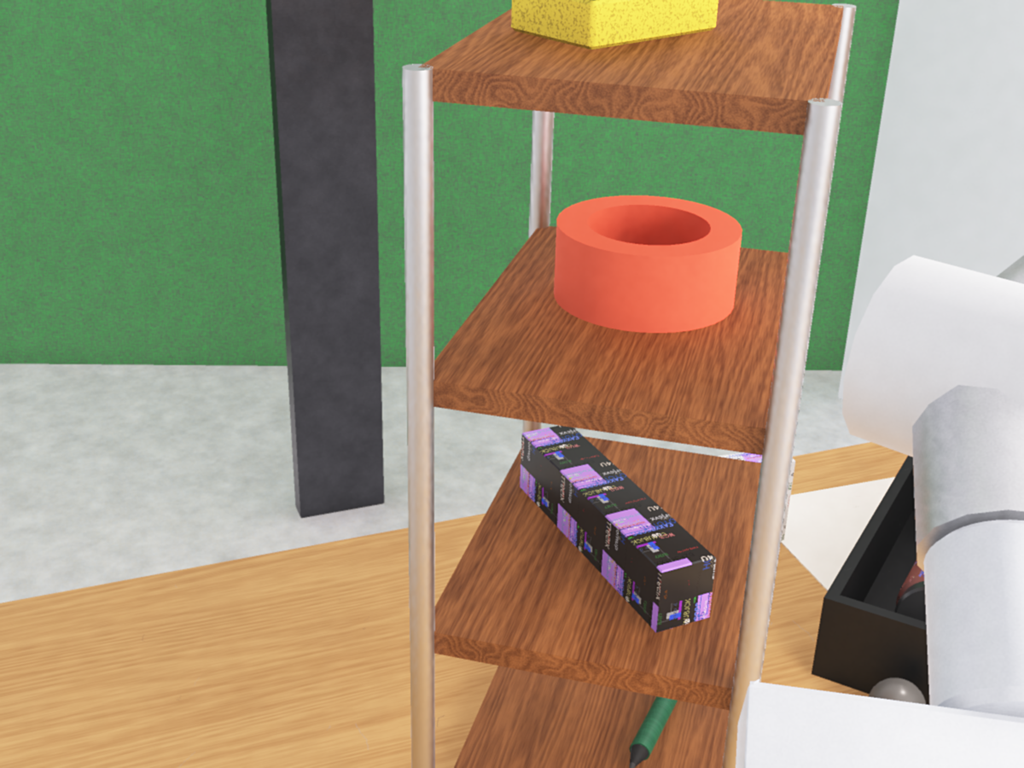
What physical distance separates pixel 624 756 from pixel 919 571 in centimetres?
28.5

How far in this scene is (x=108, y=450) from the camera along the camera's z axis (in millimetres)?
3103

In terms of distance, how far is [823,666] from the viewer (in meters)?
1.010

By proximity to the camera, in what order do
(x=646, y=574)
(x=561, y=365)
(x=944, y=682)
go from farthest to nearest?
1. (x=646, y=574)
2. (x=561, y=365)
3. (x=944, y=682)

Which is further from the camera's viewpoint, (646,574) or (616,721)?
(616,721)

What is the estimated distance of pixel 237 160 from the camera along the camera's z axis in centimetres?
329.2

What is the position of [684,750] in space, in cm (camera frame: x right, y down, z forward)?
(12.5, 26.5, 91.6)

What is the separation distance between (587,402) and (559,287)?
5.27 inches

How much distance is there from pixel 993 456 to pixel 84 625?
0.855 m

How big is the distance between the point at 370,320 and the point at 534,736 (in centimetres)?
184.7

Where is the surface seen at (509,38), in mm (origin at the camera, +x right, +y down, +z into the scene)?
(-2, -186, 682)

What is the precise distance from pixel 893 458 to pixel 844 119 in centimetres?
214.9

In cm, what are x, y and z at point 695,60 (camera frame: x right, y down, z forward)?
(9.4, -16.5, 64.5)

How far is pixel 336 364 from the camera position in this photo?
8.910 ft

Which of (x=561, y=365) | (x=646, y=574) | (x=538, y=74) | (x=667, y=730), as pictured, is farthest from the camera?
(x=667, y=730)

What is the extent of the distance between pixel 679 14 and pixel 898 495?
23.39 inches

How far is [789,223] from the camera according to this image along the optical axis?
11.217ft

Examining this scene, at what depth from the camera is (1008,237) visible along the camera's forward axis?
277.3cm

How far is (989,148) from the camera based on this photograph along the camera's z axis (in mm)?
2789

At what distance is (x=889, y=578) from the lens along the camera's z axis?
113.7 centimetres

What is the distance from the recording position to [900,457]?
1.346 meters

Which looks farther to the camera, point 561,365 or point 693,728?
point 693,728

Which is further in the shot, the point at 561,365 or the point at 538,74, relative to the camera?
the point at 561,365
